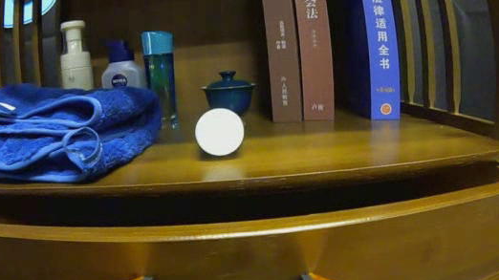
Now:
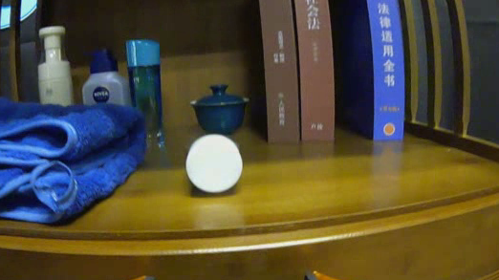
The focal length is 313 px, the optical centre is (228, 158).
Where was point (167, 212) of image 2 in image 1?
[180, 172]
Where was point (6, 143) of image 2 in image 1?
[37, 118]
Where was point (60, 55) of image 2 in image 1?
[81, 47]
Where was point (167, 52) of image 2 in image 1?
[180, 43]
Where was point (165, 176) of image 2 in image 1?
[178, 147]
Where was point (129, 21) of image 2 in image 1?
[144, 15]
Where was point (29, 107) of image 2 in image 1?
[54, 91]
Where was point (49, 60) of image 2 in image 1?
[70, 51]
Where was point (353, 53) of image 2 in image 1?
[351, 41]
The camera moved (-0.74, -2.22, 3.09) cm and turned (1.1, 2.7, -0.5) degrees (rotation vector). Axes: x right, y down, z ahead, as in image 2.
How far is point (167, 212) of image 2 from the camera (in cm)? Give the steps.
Same point in image 1: (180, 172)
Lens distortion: too large to triangulate
Depth ≈ 17.7 cm
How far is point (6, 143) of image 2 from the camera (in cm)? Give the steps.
Same point in image 1: (37, 118)
Lens distortion: too large to triangulate
Depth ≈ 17.7 cm
